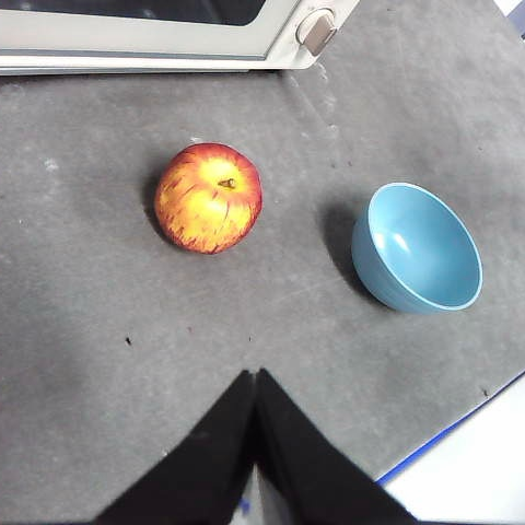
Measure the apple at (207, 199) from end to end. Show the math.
Actual size ≈ 7.8 cm
Opposite edges: (183, 248), (233, 149)
Size in pixels = √((233 - 183)² + (248 - 149)²) = 111 px
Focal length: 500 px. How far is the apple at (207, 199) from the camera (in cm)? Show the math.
Depth = focal length × actual size / size in pixels = 500 × 7.8 / 111 = 35.1 cm
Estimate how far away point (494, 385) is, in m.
0.47
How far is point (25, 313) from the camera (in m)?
0.30
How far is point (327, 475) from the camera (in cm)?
7.4
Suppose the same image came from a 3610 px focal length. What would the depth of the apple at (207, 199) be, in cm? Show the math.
Depth = focal length × actual size / size in pixels = 3610 × 7.8 / 111 = 253.7 cm
